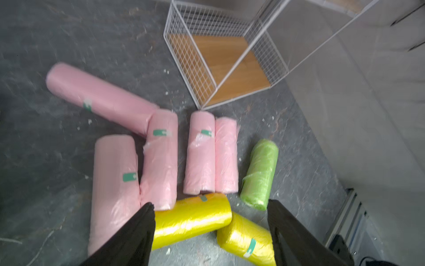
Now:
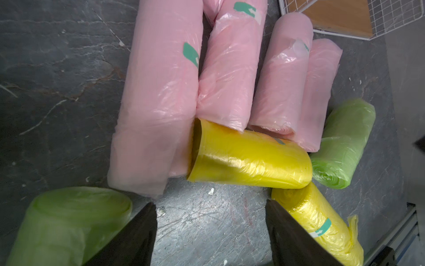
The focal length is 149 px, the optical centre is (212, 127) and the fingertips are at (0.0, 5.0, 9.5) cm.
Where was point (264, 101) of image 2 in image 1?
[188, 176]
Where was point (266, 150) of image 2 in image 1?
[191, 211]
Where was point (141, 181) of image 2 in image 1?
out of view
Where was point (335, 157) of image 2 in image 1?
[252, 190]
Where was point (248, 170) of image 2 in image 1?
[179, 231]
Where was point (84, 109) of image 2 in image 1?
[67, 231]
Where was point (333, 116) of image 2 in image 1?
[252, 156]
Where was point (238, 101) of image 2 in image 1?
[164, 191]
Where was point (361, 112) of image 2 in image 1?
[265, 149]
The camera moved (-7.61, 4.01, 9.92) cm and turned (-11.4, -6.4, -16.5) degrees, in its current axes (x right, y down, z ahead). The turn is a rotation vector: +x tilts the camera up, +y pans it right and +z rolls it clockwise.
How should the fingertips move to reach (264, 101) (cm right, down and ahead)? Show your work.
In image 1: (188, 176)
Lens distortion: small
Without the rotation = (188, 176) rotated by (11.4, 6.4, 16.5) degrees = (197, 139)
Parallax in x = 197 - 264 = -67 px
Pixels from centre = 197 - 212 = -15 px
Depth = (focal length * move right - pixels from centre * move ahead) / parallax = (149 * (-7.61) - (-15) * 9.92) / (-67) = (-1133.89 - (-148.8)) / (-67) = -985.09 / (-67) = 14.7 cm
Right of the camera ~ 5.2 cm
Down from the camera ~ -2.4 cm
From the fingertips = (right, down, depth) - fingertips = (5.2, -2.4, 14.7) - (0.0, 5.0, 9.5) = (5.2, -7.4, 5.2) cm
Between the fingers? no
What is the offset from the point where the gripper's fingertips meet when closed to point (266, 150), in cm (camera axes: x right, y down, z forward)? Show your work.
In image 1: (191, 211)
Lens distortion: small
Without the rotation = (191, 211) rotated by (11.4, 6.4, 16.5) degrees = (192, 169)
Parallax in x = 192 - 266 = -74 px
Pixels from centre = 192 - 212 = -20 px
Depth = (focal length * move right - pixels from centre * move ahead) / parallax = (149 * (-7.61) - (-20) * 9.92) / (-74) = (-1133.89 - (-198.4)) / (-74) = -935.49 / (-74) = 12.6 cm
Right of the camera = (x - centre x) * depth / focal length = (266 - 212) * 12.6 / 149 = 4.6 cm
Down from the camera = (y - centre y) * depth / focal length = (150 - 127) * 12.6 / 149 = 1.9 cm
From the fingertips = (right, down, depth) - fingertips = (4.6, 1.9, 12.6) - (0.0, 5.0, 9.5) = (4.6, -3.1, 3.1) cm
Between the fingers? no
